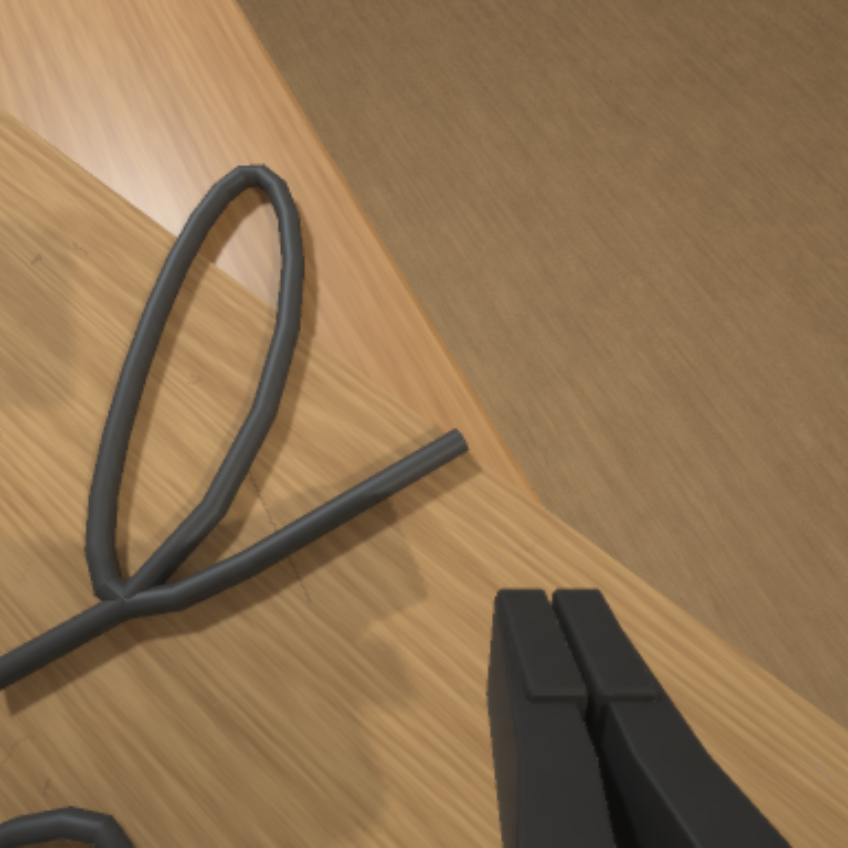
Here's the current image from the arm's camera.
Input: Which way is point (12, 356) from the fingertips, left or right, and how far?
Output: Left 11.3 centimeters.
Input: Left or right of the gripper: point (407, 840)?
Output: Left.
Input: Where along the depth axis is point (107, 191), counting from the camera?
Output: 15.7 centimeters.
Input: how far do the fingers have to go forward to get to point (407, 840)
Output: 0.6 centimeters.
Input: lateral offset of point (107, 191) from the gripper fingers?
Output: Left 9.8 centimeters.
